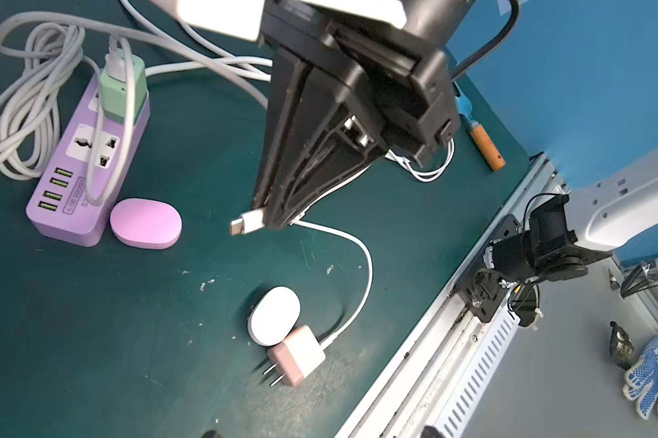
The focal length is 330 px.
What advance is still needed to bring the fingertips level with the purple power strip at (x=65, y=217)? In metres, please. Something like 0.190 m.
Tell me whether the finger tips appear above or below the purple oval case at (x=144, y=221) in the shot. The finger tips appear below the purple oval case at (x=144, y=221) in the shot.
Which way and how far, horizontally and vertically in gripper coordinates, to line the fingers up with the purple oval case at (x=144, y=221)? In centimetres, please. Shift 15.9 cm left and 2.9 cm down.
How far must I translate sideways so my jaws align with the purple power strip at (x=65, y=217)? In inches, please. Something like 8.2 in left.
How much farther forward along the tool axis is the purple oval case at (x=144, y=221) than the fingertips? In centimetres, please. About 21.6 cm.
